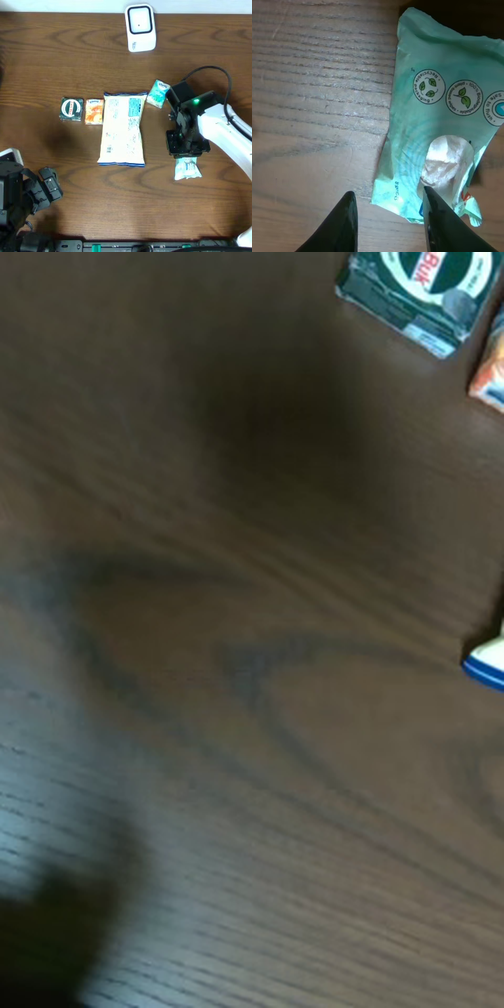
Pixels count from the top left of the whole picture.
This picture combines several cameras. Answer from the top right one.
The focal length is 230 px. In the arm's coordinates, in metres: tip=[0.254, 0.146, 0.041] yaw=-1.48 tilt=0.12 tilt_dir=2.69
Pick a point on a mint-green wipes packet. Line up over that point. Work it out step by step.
Mint-green wipes packet: at (455, 113)
Where the gripper would land: (387, 156)
Gap right in the image ≈ 0.030 m
Gap up in the image ≈ 0.032 m
Image right, in the arm's axes = (cos(yaw), sin(yaw)) = (cos(-1.48), sin(-1.48)) = (0.091, -0.996)
Image up, in the arm's axes = (-sin(yaw), cos(yaw)) = (0.996, 0.091)
Move = gap right × image right + gap up × image up = 0.030 × (0.091, -0.996) + 0.032 × (0.996, 0.091) = (0.035, -0.027) m
New position = tip + move = (0.254, 0.146) + (0.035, -0.027) = (0.289, 0.119) m
Length of the move = √(0.035² + (-0.027)²) = 0.044 m
Already lined up (within 0.02 m)? 0.044 ≥ 0.02, so no
